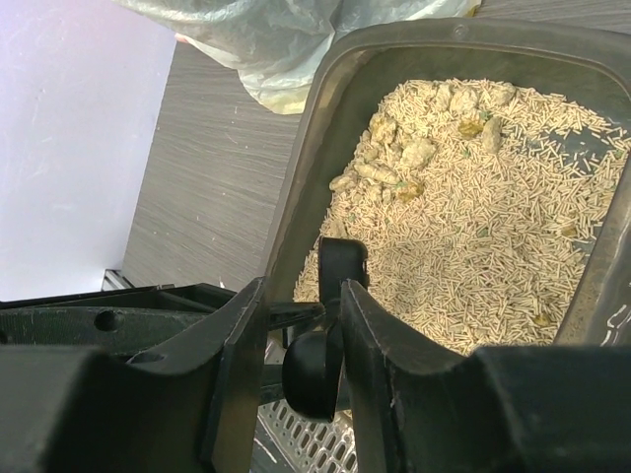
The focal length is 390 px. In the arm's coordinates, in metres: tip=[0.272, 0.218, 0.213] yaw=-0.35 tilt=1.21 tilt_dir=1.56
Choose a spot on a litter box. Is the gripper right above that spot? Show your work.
Litter box: pixel (584, 64)
Going straight down, the gripper lands at: (472, 303)
Gap right in the image ≈ 0.092 m
Gap up in the image ≈ 0.100 m
Image right, in the arm's axes = (cos(yaw), sin(yaw)) = (cos(-0.35), sin(-0.35)) = (0.939, -0.343)
Image up, in the arm's axes = (-sin(yaw), cos(yaw)) = (0.343, 0.939)
Move = gap right × image right + gap up × image up = 0.092 × (0.939, -0.343) + 0.100 × (0.343, 0.939) = (0.121, 0.062) m
Goal = tip + move = (0.272, 0.218) + (0.121, 0.062) = (0.393, 0.280) m
Length of the move = √(0.121² + 0.062²) = 0.136 m
Lined up (within 0.02 m)? 0.136 ≥ 0.02, so no
